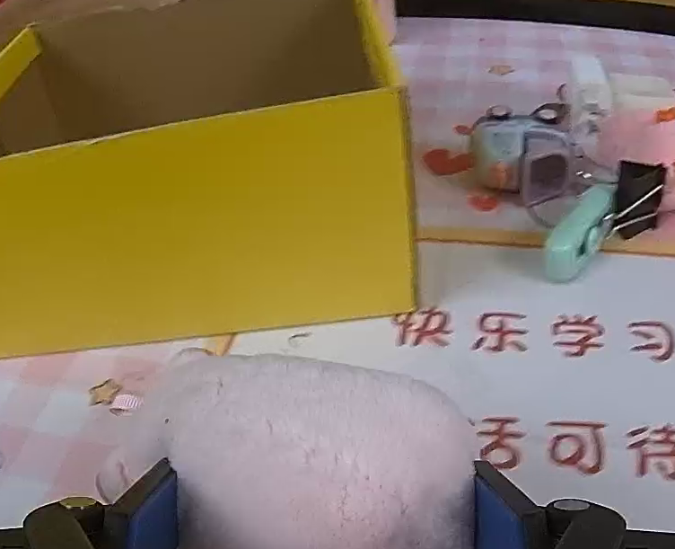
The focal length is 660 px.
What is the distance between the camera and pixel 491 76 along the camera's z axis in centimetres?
52.5

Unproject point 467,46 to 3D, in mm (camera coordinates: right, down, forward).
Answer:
(118, -208, 579)

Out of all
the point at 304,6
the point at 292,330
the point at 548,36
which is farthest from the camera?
the point at 548,36

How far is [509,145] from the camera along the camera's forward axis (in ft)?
1.214

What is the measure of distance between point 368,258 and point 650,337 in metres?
0.140

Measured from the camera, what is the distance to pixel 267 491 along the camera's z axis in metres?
0.117

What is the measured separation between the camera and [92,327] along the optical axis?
32.0 cm

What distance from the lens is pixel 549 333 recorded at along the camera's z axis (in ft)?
1.000

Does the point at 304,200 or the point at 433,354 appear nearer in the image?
the point at 304,200

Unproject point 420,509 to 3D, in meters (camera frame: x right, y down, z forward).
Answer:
(0.015, 0.043, 0.117)

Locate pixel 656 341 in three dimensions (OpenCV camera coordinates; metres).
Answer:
(0.152, 0.030, 0.293)

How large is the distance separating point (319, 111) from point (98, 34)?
0.259m

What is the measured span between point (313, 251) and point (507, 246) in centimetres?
11.9

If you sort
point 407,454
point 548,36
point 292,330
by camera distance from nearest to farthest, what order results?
point 407,454
point 292,330
point 548,36

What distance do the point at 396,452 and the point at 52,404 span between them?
0.238m

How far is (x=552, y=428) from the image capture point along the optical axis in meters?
0.264

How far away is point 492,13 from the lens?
0.666m

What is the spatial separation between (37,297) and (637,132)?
0.337 meters

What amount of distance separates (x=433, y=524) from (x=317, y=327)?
0.211 meters

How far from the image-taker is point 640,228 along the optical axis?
1.154 ft

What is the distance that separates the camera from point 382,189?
277 millimetres

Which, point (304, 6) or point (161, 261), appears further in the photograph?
point (304, 6)

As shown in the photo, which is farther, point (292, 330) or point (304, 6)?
point (304, 6)
